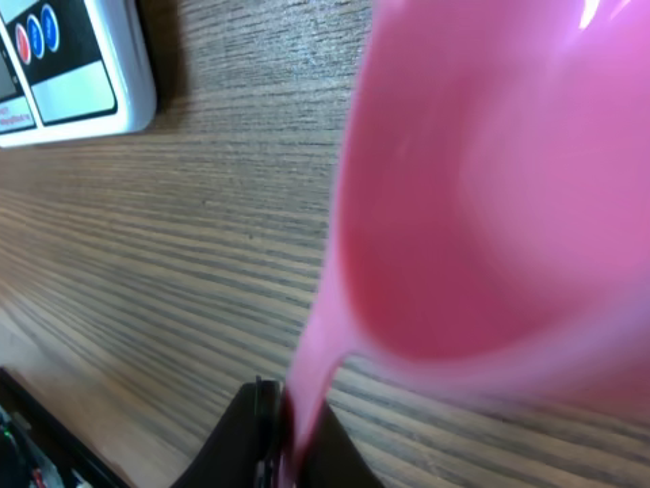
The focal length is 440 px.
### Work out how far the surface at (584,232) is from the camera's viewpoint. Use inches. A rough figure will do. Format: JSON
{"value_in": 3}

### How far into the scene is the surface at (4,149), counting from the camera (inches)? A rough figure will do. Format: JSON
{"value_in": 10}

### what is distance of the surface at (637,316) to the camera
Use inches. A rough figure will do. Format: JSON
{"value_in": 3}

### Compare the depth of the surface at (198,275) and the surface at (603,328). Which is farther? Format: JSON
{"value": "surface at (198,275)"}

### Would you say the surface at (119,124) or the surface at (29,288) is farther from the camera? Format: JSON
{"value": "surface at (29,288)"}

